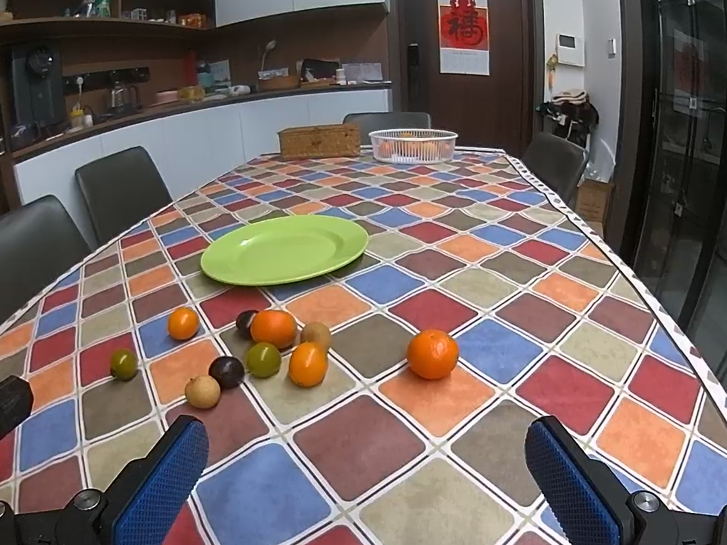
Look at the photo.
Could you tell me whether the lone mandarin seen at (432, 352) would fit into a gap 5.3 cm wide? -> Yes
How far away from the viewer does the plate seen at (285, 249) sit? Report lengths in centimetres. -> 50.6 cm
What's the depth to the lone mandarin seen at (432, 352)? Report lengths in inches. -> 10.8 in
